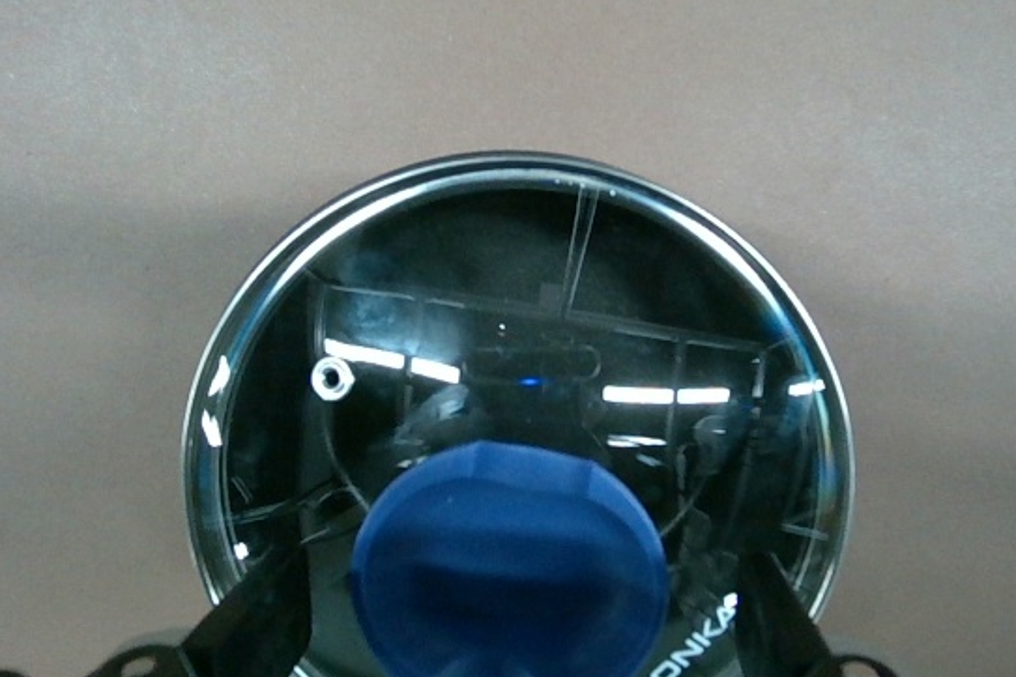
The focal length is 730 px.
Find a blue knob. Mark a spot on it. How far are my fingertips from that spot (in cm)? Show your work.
Where the fingertips would meet: pixel (523, 592), depth ≈ 16.4 cm
Blue knob: pixel (508, 582), depth ≈ 13.6 cm
Forward = object depth − fingertip depth = 13.6 − 16.4 = -2.8 cm
Right of the fingertips ≈ -0.1 cm
Down from the fingertips ≈ -1.3 cm
Distance = √(forward² + right² + down²) = √((-2.8)² + (-0.1)² + (-1.3)²) = 3.1 cm
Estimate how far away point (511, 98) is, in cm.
25.3
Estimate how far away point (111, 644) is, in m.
0.283
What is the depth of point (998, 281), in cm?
26.4
